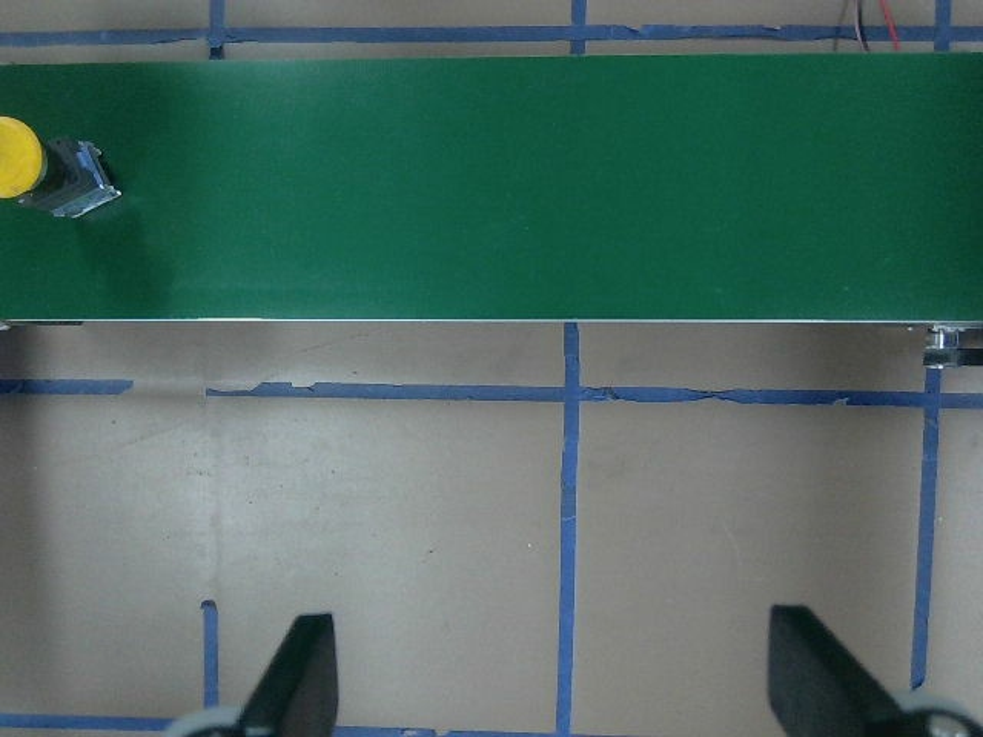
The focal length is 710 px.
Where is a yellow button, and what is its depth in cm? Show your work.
Location: (22, 157)
Edge pixels: (22, 123), (22, 194)
Size in pixels = 194 - 123 = 71 px
True size ≈ 3.4 cm
Depth = focal length * true size / size in pixels = 710 * 3.4 / 71 = 34.0 cm
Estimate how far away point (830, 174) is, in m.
0.392
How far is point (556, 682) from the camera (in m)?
0.485
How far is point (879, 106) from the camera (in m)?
0.389
